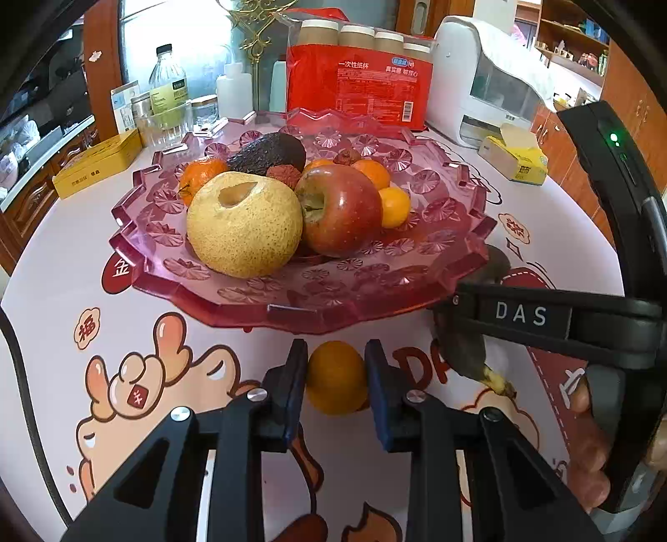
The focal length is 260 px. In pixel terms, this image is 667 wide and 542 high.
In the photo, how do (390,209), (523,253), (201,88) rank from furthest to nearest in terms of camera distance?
(201,88)
(523,253)
(390,209)

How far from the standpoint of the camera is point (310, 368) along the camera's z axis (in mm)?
118

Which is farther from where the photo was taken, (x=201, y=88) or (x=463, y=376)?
(x=201, y=88)

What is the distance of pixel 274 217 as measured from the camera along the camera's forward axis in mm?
126

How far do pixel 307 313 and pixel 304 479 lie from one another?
94mm

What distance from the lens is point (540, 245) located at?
25.0 cm

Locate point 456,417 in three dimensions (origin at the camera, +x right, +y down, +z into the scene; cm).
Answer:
(4.3, 4.6, 7.2)

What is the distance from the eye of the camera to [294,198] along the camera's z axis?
5.49 inches

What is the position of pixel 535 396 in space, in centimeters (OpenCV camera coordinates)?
(15.6, 8.7, 13.6)

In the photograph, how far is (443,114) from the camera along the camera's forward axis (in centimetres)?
40.2

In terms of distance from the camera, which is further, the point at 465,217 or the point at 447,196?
the point at 447,196

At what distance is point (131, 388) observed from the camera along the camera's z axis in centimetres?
11.9

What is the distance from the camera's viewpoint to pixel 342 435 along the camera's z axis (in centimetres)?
12.3

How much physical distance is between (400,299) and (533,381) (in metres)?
0.156

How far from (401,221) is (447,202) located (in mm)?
40

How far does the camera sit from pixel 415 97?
0.361 meters

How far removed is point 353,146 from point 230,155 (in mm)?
132

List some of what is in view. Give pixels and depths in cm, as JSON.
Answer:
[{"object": "pink tray", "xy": [292, 309], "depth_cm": 8.9}]
